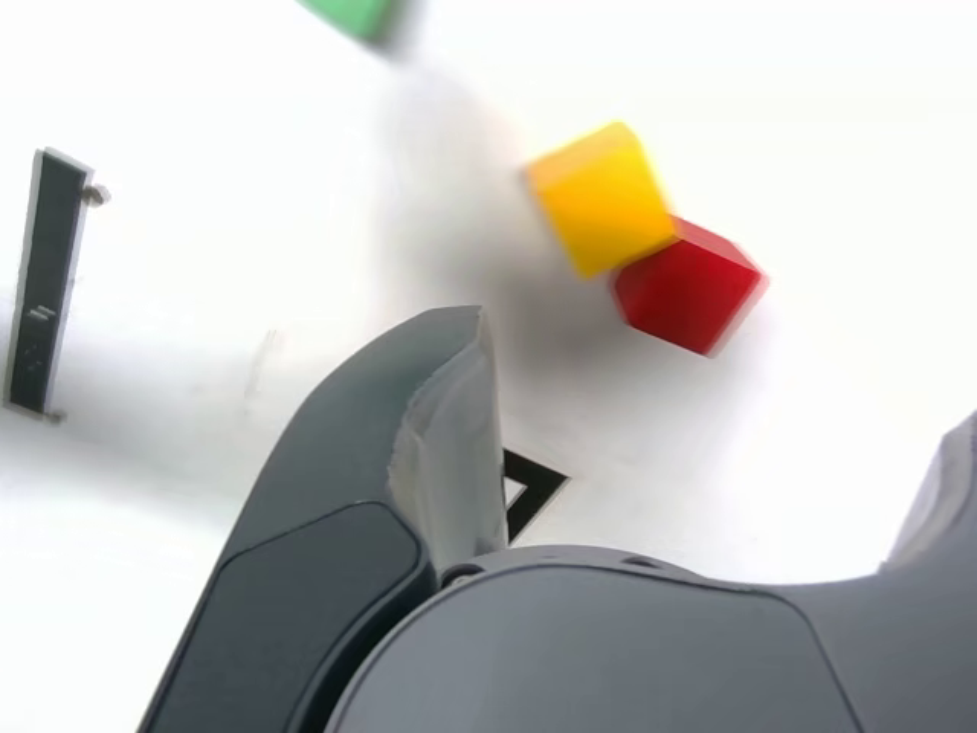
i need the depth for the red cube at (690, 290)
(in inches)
Its depth is about 9 inches.

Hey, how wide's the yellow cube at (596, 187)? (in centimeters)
Roughly 4 centimeters.

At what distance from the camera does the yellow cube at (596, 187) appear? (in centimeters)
Close to 21 centimeters.

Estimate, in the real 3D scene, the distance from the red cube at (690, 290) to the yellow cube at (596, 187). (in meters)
About 0.06 meters apart.

